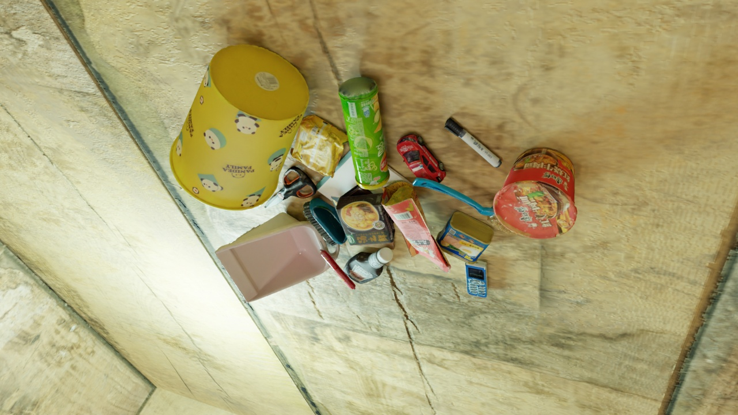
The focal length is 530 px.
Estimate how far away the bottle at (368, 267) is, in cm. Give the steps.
Edges: (346, 274), (392, 251)
Physical size ≈ 13.0 cm
Apparent size = √((392 − 346)² + (274 − 251)²) = 51 px
Depth = focal length × physical size / apparent size = 530 × 13.0 / 51 = 135.1 cm
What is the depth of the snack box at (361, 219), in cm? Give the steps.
Edges: (356, 186), (356, 245)
Physical size ≈ 13.0 cm
Apparent size = 245 − 186 = 59 px
Depth = focal length × physical size / apparent size = 530 × 13.0 / 59 = 116.8 cm
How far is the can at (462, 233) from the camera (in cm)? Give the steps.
Edges: (445, 226), (486, 247)
Physical size ≈ 10.0 cm
Apparent size = √((486 − 445)² + (247 − 226)²) = 46 px
Depth = focal length × physical size / apparent size = 530 × 10.0 / 46 = 115.2 cm
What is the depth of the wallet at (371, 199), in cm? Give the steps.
Edges: (336, 206), (385, 213)
Physical size ≈ 11.1 cm
Apparent size = √((385 − 336)² + (213 − 206)²) = 49 px
Depth = focal length × physical size / apparent size = 530 × 11.1 / 49 = 120.1 cm
